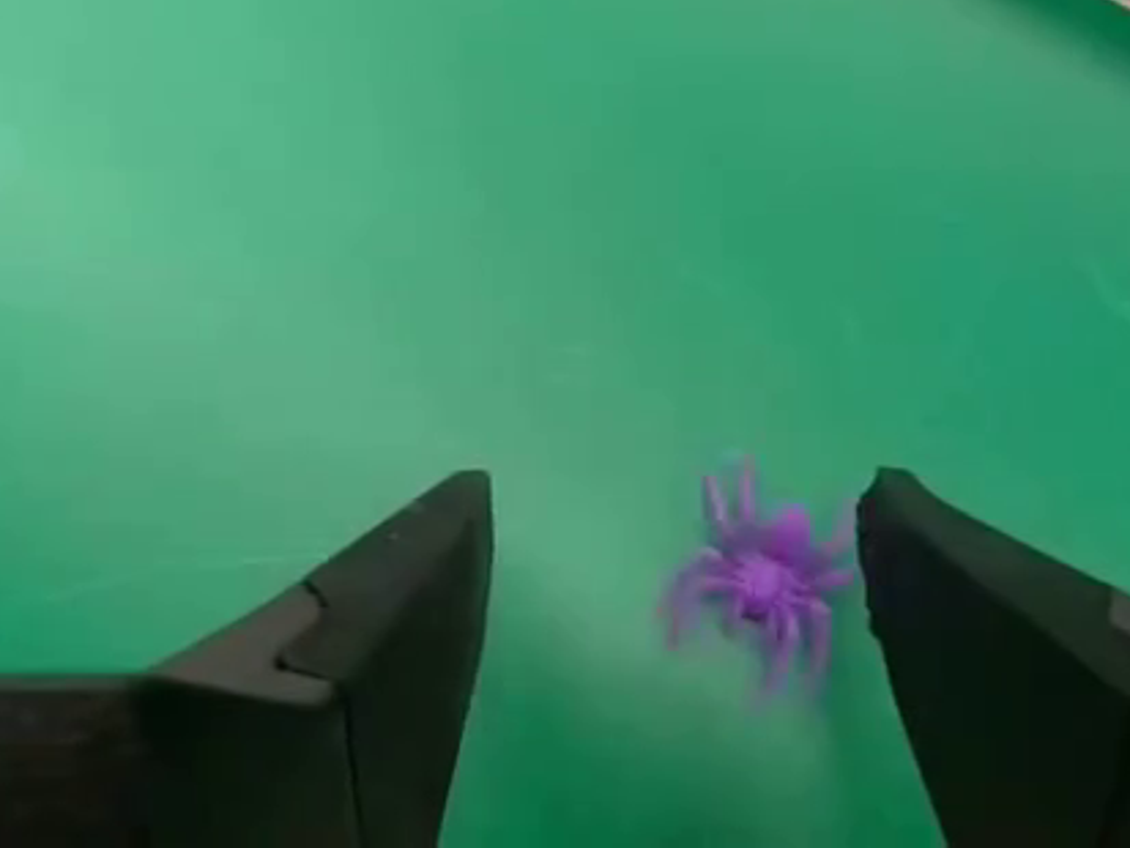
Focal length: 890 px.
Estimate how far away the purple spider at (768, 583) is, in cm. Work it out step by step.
Actual span ≈ 1.9 cm
Opposite edges: (696, 558), (830, 606)
Span in pixels = √((830 - 696)² + (606 - 558)²) = 142 px
Distance from the camera = focal length · actual span / span in pixels = 890 · 1.9 / 142 = 11.9 cm
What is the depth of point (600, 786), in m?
0.11
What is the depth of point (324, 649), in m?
0.06
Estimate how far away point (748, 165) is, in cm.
15.5
